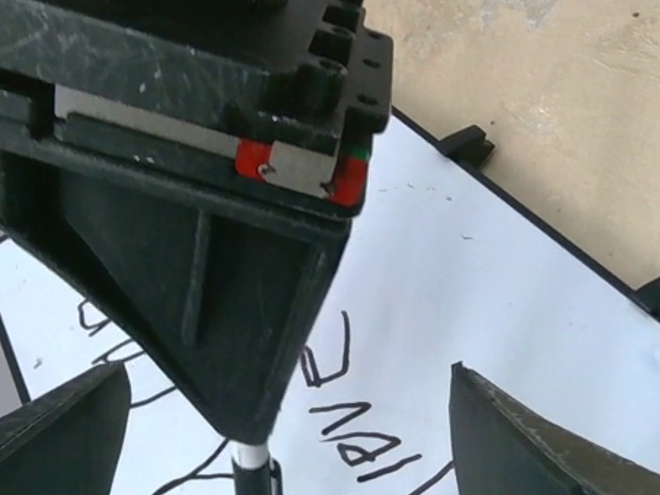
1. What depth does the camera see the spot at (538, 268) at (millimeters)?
337 mm.
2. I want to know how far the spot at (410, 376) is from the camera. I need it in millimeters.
It's about 315 mm away.
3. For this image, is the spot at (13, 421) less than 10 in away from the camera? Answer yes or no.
Yes
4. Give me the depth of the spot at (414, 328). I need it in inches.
Around 13.0 in.
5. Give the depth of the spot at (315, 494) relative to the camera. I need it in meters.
Roughly 0.287 m.
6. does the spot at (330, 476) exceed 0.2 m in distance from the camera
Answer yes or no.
Yes
